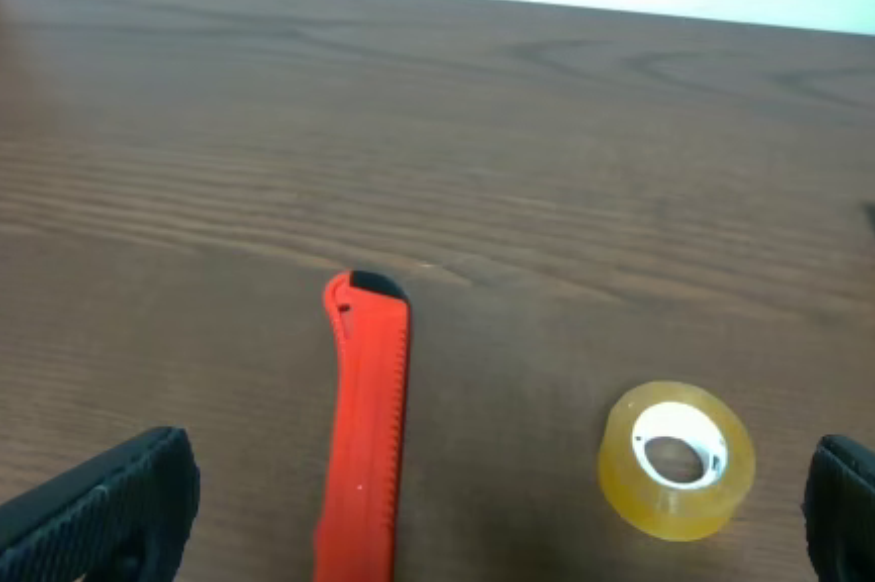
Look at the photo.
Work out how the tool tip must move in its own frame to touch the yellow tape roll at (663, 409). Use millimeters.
Right 65 mm, down 99 mm, forward 126 mm.

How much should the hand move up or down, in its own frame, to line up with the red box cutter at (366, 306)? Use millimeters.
Down 79 mm.

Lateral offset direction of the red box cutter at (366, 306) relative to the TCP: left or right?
Left.

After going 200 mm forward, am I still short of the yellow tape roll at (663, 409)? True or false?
False.

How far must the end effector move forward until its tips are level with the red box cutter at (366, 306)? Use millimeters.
168 mm.

